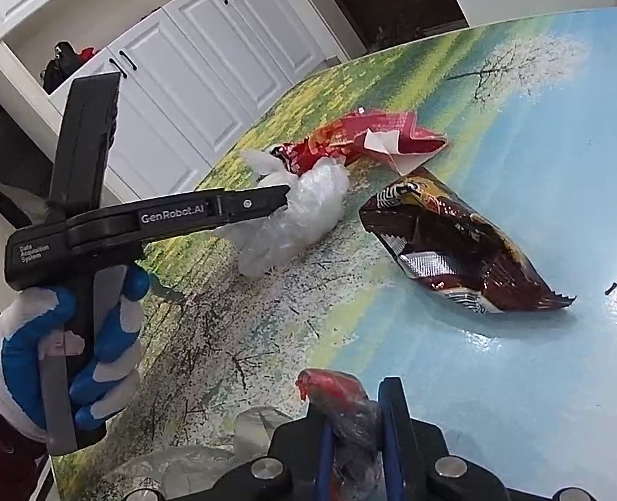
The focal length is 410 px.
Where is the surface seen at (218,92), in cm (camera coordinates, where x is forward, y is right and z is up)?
(194.4, -47.0, 81.3)

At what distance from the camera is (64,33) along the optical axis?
1601 mm

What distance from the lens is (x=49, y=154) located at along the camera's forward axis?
6.199 ft

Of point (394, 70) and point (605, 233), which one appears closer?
point (605, 233)

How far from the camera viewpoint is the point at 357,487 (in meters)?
0.099

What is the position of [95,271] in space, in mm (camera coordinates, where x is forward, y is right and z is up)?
(204, -119, -9)

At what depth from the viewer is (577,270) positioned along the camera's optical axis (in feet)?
0.436

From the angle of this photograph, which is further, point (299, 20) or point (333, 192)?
point (299, 20)

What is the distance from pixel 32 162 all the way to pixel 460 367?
3.239 meters

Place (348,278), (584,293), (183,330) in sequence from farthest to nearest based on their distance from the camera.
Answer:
(183,330) > (348,278) > (584,293)

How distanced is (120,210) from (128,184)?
1.687 meters

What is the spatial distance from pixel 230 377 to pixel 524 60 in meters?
0.312

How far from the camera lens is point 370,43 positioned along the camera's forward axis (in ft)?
7.708

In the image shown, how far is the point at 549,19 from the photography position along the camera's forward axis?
0.293 m

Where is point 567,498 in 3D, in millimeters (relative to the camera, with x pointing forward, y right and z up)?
(55, 49, -47)

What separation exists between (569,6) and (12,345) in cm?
162.4

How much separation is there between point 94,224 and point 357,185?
0.170m

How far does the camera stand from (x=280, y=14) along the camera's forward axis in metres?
2.139

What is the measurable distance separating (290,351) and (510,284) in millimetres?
115

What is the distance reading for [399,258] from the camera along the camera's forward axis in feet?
0.574

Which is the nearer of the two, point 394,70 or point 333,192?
point 333,192

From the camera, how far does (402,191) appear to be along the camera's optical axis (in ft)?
0.562

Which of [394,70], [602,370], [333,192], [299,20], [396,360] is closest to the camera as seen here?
[602,370]
